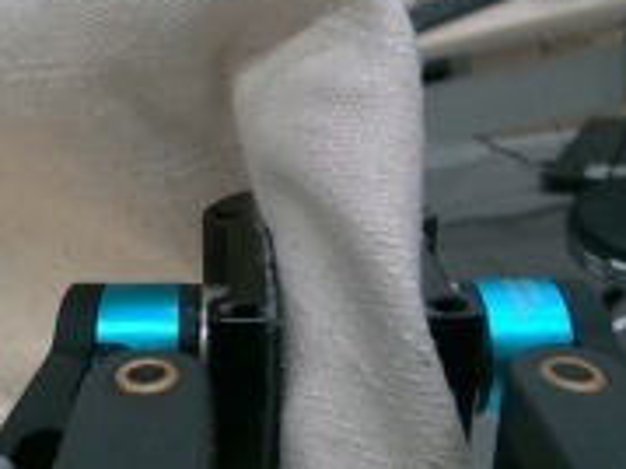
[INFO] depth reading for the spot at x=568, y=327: 88 mm
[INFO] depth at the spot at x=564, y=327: 88 mm
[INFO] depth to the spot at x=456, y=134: 1866 mm
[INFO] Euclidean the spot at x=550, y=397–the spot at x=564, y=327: 19 mm
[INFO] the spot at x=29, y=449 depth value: 70 mm
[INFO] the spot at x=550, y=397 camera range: 71 mm
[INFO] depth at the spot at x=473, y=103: 1827 mm
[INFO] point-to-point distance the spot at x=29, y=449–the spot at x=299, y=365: 31 mm
